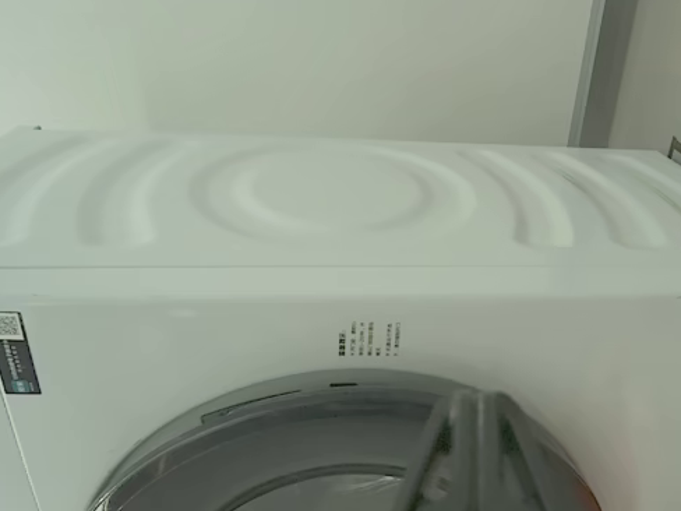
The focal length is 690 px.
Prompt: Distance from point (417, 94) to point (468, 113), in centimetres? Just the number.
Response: 8.1

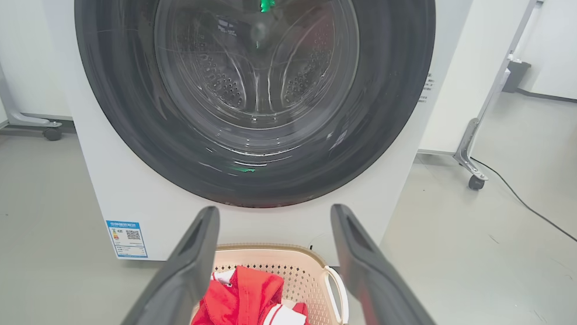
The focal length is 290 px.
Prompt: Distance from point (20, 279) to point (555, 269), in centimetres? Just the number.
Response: 127.8

